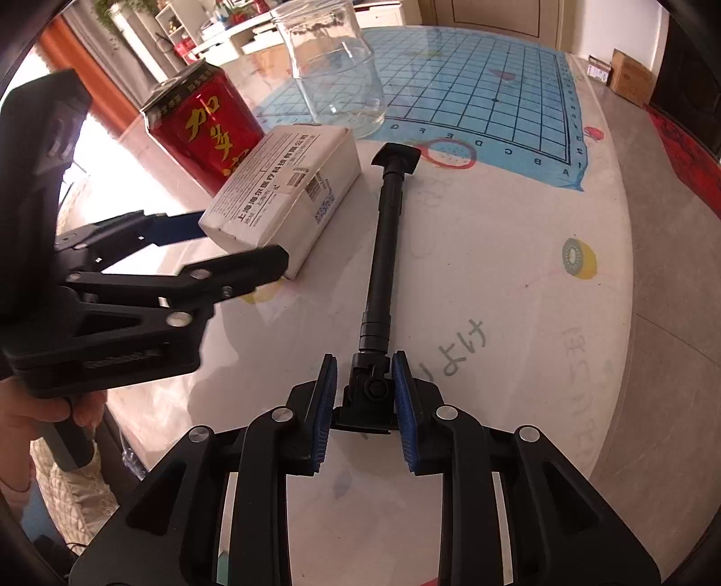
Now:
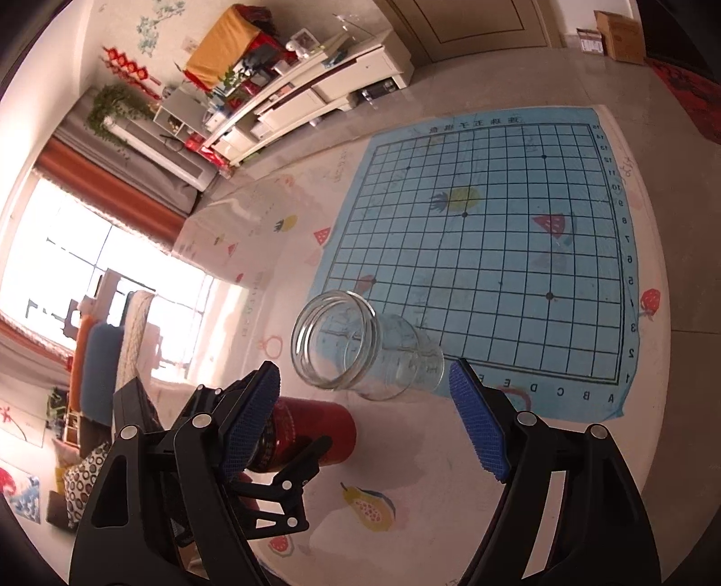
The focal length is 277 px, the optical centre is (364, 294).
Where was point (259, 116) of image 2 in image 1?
[256, 35]
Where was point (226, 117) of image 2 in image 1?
[225, 29]
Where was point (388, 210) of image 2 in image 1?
hidden
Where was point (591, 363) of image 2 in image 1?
[538, 142]
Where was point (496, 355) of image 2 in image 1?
[439, 119]
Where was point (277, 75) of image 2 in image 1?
[290, 2]
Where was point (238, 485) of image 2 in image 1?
moved
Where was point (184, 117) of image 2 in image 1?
[185, 20]
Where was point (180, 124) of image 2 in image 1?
[179, 26]
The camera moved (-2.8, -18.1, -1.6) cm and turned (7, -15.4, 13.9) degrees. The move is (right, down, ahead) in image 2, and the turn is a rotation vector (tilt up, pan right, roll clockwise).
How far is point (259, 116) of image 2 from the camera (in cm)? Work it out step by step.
Same point in image 1: (256, 35)
Lens distortion: too large to triangulate
Estimated depth ≈ 163.6 cm
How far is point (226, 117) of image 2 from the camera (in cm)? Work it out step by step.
Same point in image 1: (225, 29)
Lens distortion: too large to triangulate
Estimated depth ≈ 175.4 cm
